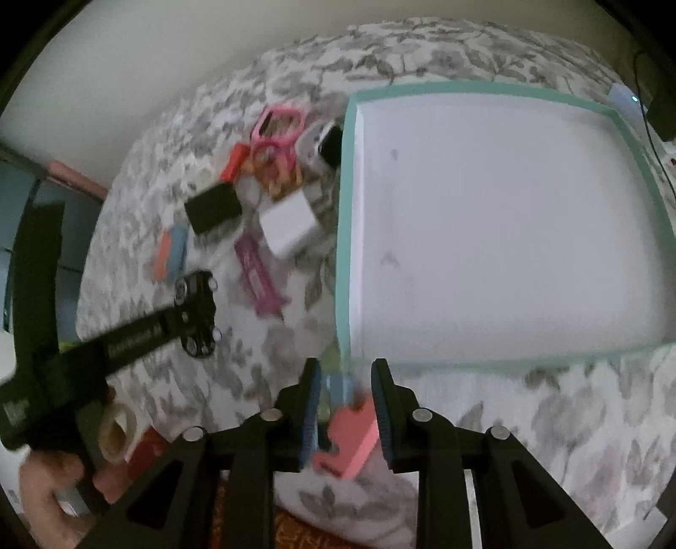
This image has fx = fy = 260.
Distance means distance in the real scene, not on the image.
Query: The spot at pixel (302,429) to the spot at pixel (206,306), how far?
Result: 15.0 centimeters
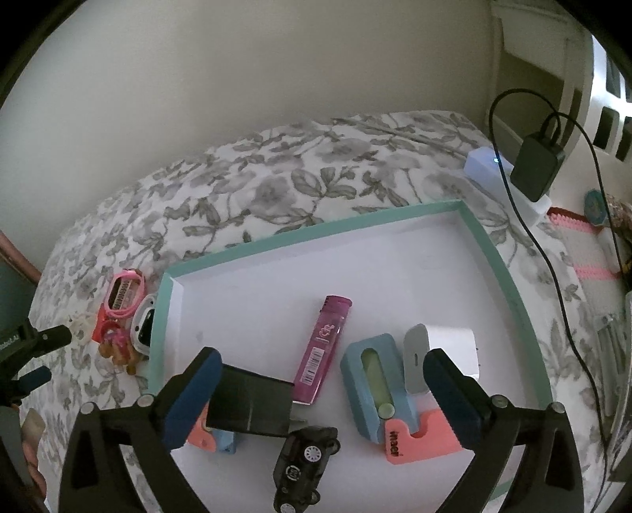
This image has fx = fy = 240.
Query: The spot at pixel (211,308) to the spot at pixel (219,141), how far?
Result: 37.5 centimeters
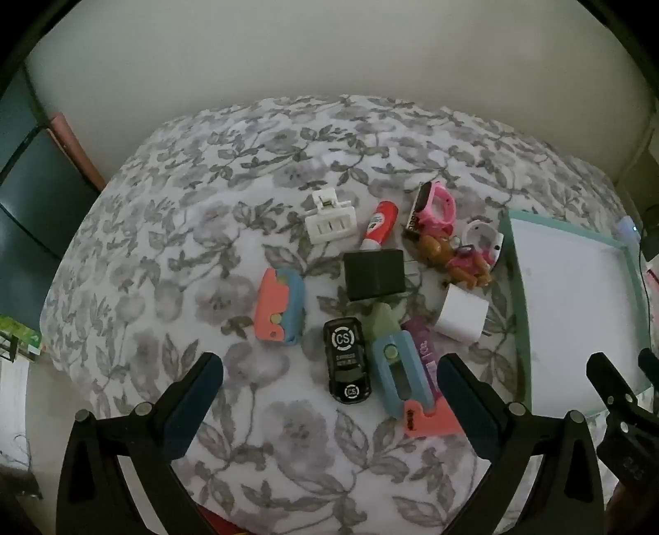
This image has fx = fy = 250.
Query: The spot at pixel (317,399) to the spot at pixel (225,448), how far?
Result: 10.4 centimeters
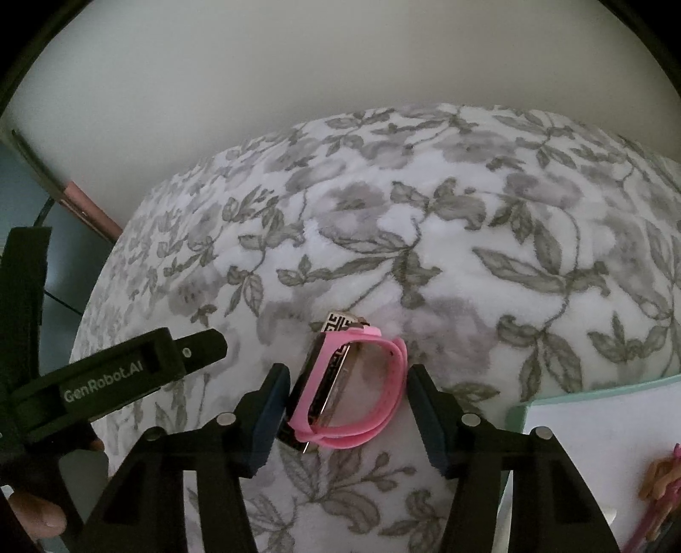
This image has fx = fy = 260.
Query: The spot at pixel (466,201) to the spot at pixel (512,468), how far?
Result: 16.2 centimeters
